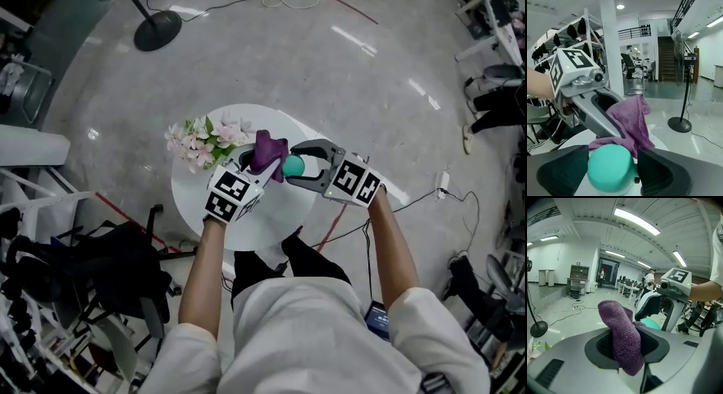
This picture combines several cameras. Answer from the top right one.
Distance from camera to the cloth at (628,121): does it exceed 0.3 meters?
no

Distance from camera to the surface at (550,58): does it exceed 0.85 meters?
yes

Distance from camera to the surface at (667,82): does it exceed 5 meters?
no

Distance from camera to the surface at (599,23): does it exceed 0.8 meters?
yes

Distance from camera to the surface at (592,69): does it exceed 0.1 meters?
yes

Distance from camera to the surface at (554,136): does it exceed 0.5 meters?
yes

